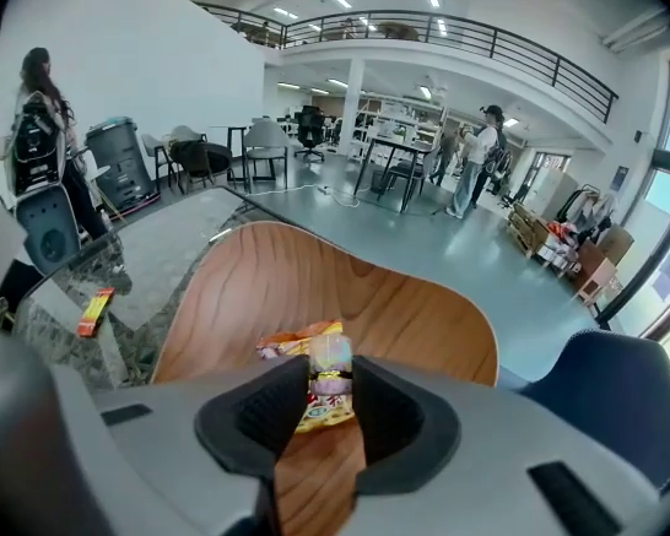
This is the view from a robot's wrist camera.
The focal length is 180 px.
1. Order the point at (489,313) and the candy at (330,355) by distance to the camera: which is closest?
candy at (330,355)
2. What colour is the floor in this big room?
The floor is a greyish blue-green.
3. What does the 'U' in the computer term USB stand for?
Universal
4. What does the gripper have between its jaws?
A small, colourful snack packet
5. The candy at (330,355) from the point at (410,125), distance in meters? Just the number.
4.58
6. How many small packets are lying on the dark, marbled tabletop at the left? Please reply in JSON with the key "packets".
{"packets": 1}
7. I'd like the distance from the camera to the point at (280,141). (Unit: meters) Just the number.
1.70
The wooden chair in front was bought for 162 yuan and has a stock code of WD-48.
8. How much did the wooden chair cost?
The wooden chair cost 162 yuan.
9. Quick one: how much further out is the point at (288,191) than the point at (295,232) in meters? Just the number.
1.96
